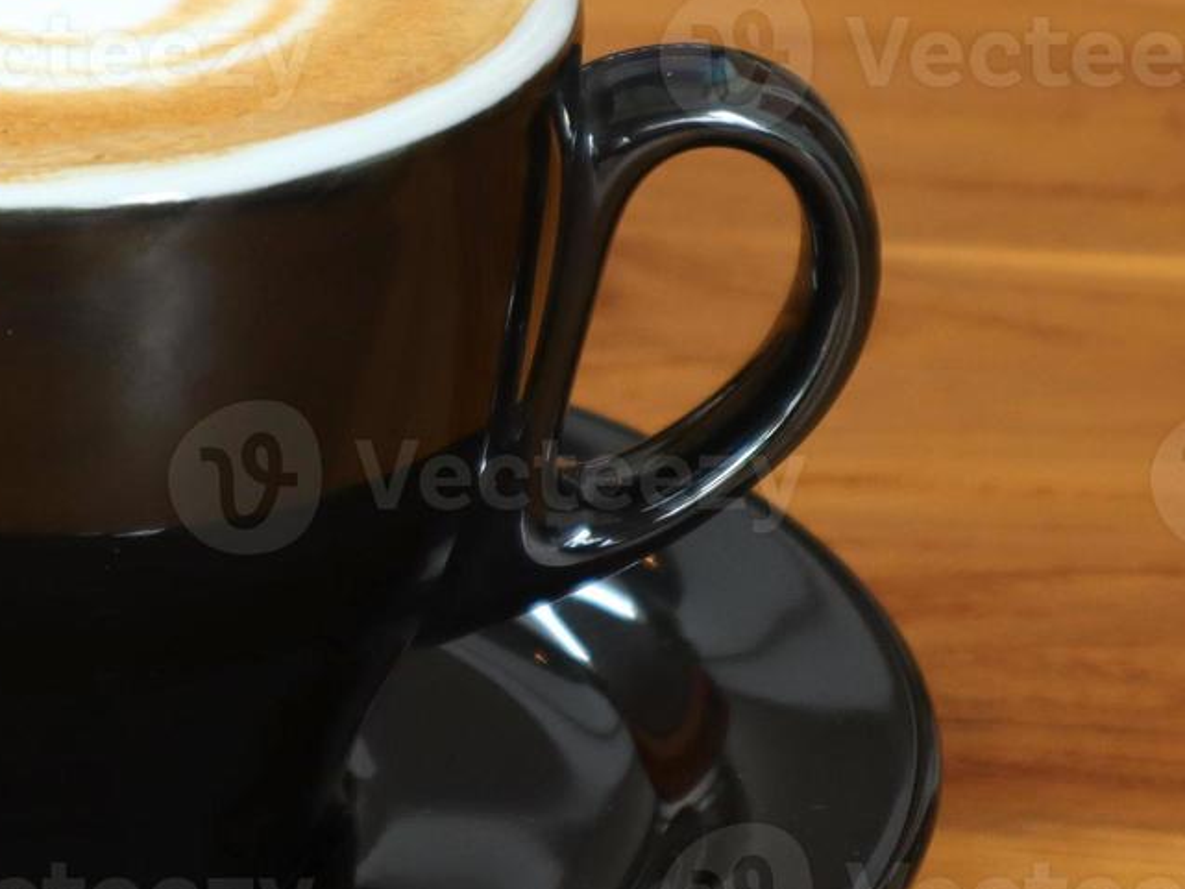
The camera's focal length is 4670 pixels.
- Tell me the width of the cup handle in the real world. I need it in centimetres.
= 2.8
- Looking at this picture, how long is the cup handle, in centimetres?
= 5.1
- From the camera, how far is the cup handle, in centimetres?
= 42.4
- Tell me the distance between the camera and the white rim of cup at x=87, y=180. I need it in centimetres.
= 37.4
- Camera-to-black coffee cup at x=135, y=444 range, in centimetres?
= 38.6
